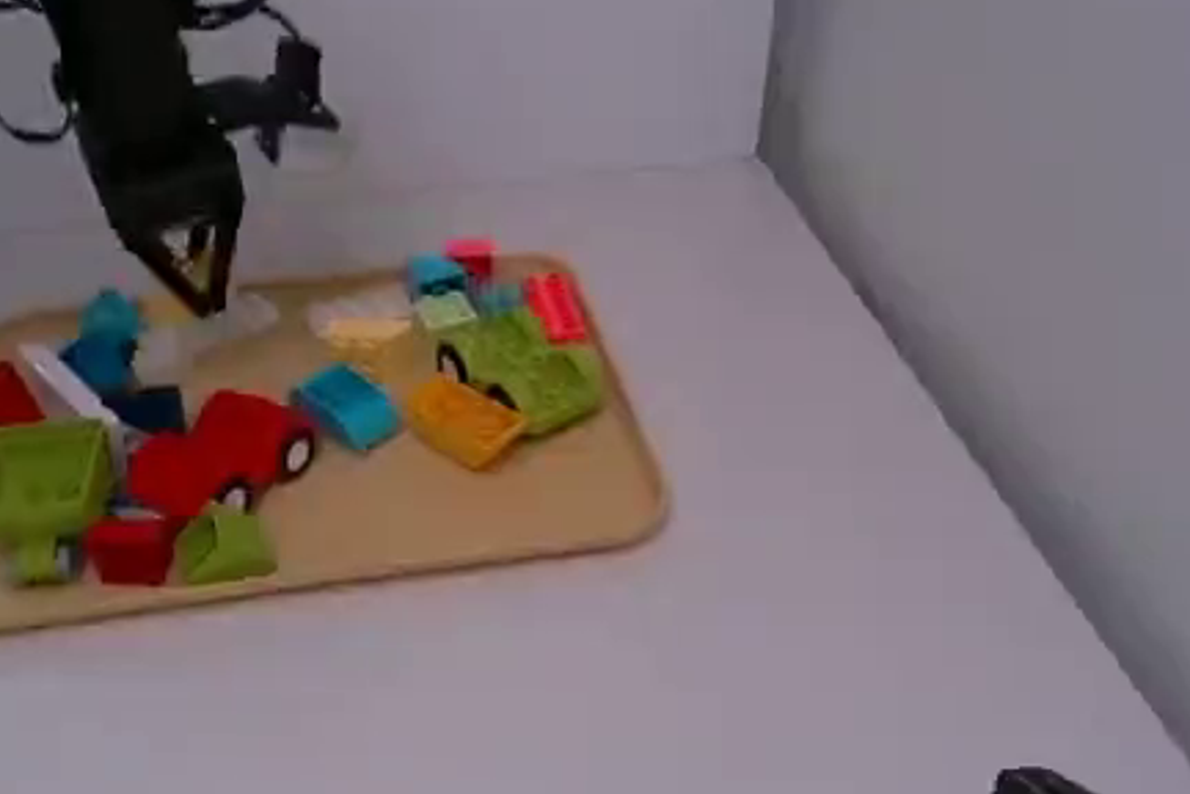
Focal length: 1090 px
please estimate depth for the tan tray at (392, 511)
55.0 centimeters
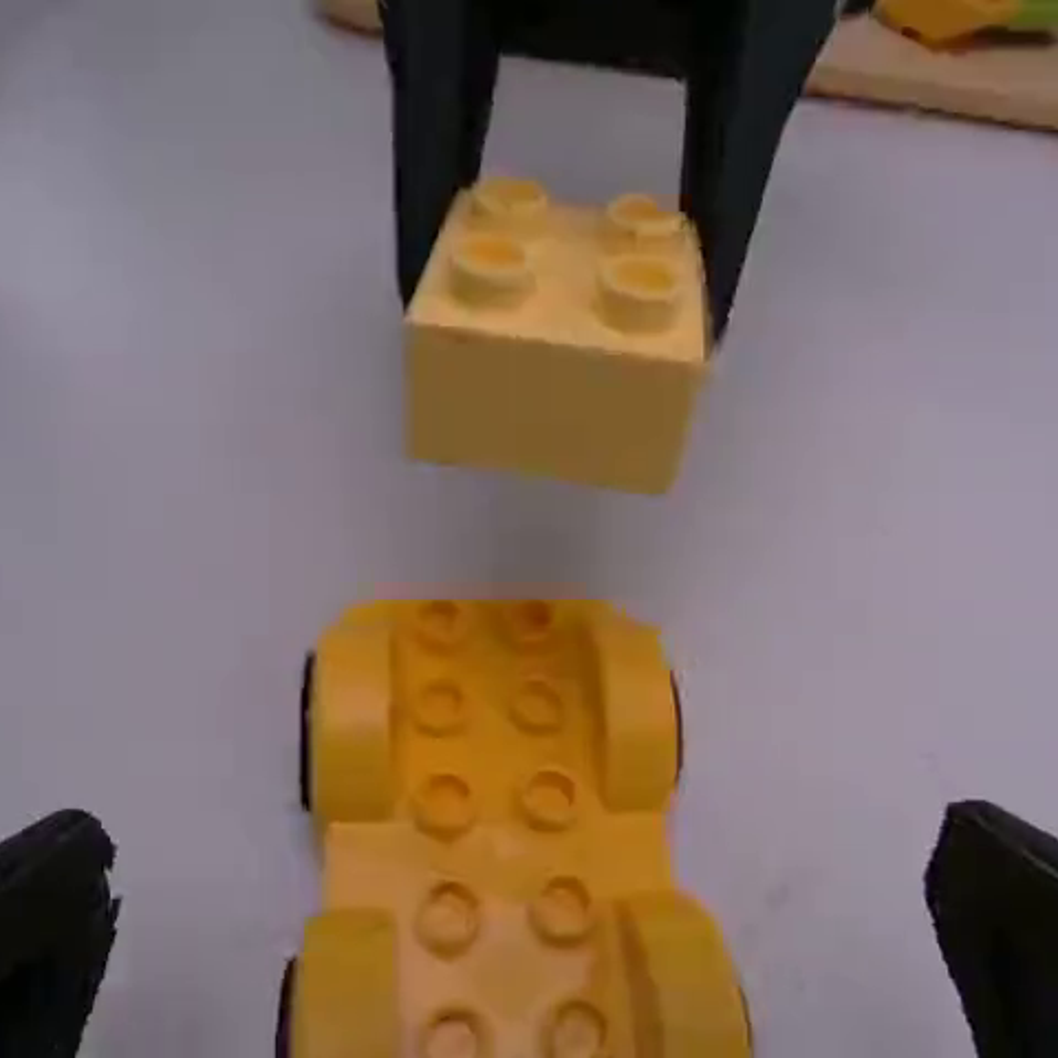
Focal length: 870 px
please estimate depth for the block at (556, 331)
8.8 centimeters
